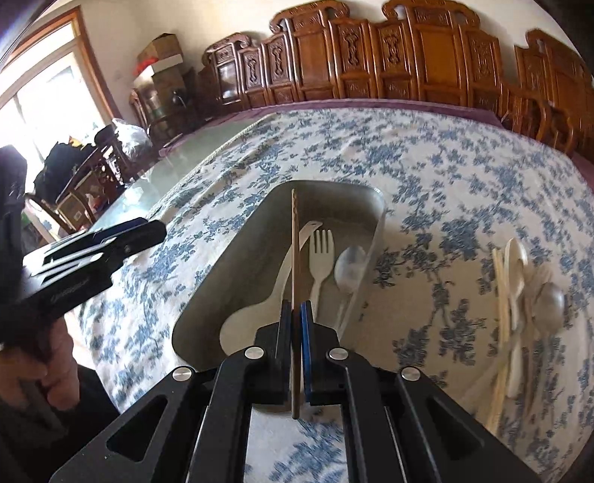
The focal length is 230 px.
Q: I want the one farther from the camera, the chopstick at (294, 253) or the metal tray at (237, 257). Format: JSON
A: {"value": "metal tray"}
Q: Guess how far the fork at (320, 257) is from the lens. Give it in mm. Format: JSON
A: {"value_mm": 225}
Q: Of the spot at pixel (227, 124) and the spot at pixel (345, 307), which sits deeper in the scene? Format: JSON
A: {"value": "spot at pixel (227, 124)"}
Q: How far does the chopstick at (294, 253) sit from the spot at pixel (227, 124)? Give it in mm. Format: JSON
A: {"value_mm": 837}
Q: In this picture, how far from the camera is the spot at pixel (151, 112)? Give it in mm. Format: JSON
A: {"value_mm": 1403}
Q: How far back from the spot at pixel (245, 392) is the spot at pixel (195, 337) along the optical axis? Give it in mm. Format: JSON
A: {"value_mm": 110}
Q: Find out if the spot at pixel (428, 290) is farther than 100 mm from the camera
Format: JSON
A: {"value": true}
